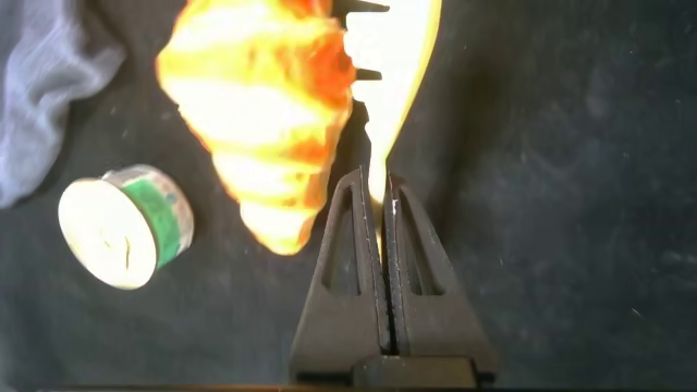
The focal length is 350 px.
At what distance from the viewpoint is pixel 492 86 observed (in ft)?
0.47

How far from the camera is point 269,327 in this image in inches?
9.15

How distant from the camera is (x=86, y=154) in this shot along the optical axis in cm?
22.3

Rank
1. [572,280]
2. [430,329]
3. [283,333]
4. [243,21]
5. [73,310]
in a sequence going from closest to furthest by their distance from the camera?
[430,329], [243,21], [572,280], [283,333], [73,310]

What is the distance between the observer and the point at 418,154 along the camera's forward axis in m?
0.16

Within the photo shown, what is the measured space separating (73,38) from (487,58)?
0.642ft

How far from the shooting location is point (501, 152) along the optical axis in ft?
0.49

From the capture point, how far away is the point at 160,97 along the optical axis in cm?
19.0

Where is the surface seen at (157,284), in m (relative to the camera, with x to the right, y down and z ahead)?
(-0.135, 0.061, 0.251)

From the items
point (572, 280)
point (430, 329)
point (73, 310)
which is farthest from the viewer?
point (73, 310)

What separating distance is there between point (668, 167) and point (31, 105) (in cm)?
31.6

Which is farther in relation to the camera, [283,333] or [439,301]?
[283,333]

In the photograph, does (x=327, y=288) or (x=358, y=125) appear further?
(x=358, y=125)

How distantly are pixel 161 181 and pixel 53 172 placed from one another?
0.10 m

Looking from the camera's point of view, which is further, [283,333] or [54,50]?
[283,333]

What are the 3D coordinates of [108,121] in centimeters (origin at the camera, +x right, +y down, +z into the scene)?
(-14.1, -4.6, 20.7)

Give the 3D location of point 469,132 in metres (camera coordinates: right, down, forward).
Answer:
(0.053, -0.029, 0.151)

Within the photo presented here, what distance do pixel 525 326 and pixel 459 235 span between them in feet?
0.19

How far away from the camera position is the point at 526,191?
15.1 cm

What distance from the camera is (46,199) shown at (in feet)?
0.83

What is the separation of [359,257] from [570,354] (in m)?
0.15

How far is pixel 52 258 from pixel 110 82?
17.0 centimetres

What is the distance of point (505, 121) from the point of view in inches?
5.69
